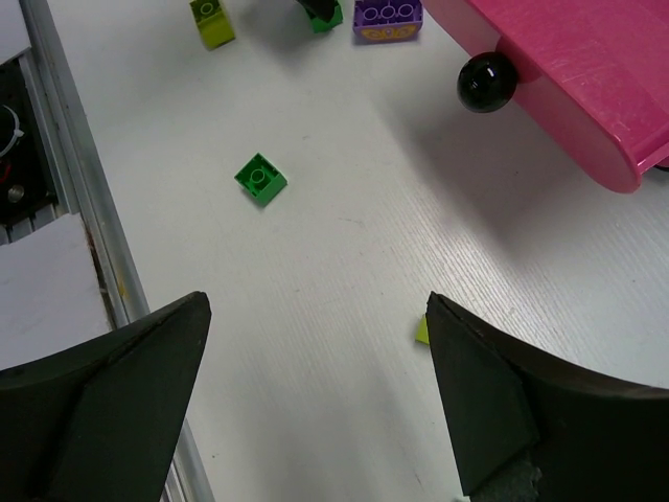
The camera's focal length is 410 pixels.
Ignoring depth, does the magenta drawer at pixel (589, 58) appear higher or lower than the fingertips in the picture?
higher
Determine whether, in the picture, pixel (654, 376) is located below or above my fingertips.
below
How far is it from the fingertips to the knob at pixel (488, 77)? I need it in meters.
0.156
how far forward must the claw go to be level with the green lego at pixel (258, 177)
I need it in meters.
0.207
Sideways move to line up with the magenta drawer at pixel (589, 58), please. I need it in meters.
0.132 right
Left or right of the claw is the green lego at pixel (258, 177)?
left
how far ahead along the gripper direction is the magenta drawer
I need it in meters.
0.124
